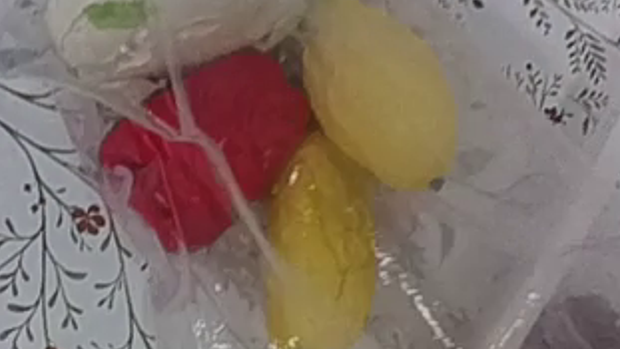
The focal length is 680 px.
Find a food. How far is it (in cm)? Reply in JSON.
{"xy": [377, 84], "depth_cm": 27.8}
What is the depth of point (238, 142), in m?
0.287
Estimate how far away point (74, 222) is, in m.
0.314
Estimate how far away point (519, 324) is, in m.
0.247
